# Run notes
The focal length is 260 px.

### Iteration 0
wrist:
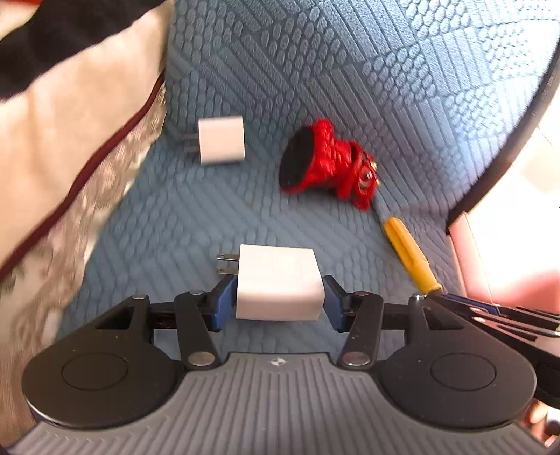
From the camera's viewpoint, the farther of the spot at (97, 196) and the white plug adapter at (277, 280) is the spot at (97, 196).
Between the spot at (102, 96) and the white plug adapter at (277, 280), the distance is 15 centimetres.
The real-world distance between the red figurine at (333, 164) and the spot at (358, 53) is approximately 10 centimetres.
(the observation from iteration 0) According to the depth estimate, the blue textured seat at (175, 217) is 19 centimetres from the camera.
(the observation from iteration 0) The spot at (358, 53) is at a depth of 17 centimetres.

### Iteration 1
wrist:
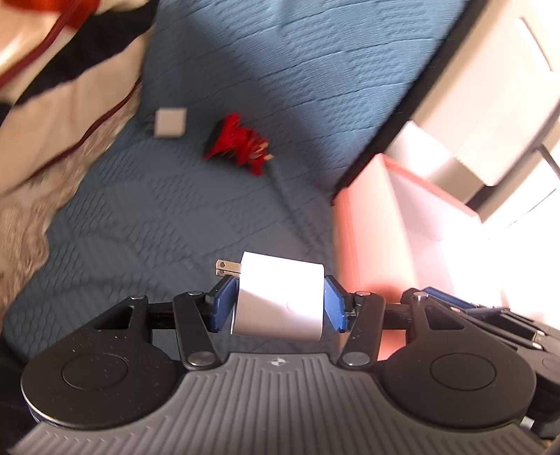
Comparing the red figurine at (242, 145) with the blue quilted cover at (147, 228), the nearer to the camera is the blue quilted cover.
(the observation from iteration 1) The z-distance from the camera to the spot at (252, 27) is 25 centimetres.
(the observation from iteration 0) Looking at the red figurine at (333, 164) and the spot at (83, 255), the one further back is the red figurine at (333, 164).

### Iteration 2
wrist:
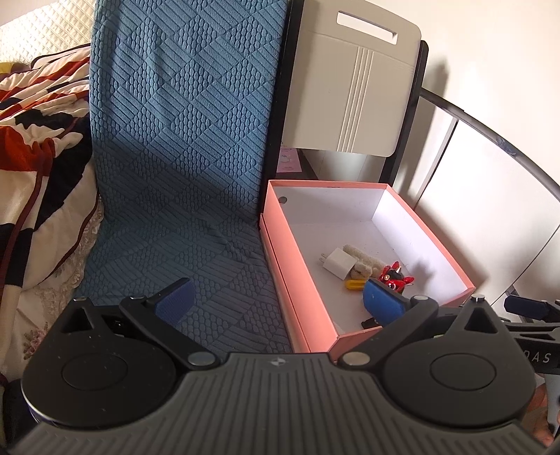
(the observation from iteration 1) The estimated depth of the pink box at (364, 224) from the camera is 34 centimetres.
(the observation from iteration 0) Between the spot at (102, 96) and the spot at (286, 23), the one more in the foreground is the spot at (102, 96).
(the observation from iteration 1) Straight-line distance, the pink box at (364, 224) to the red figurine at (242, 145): 20 centimetres.
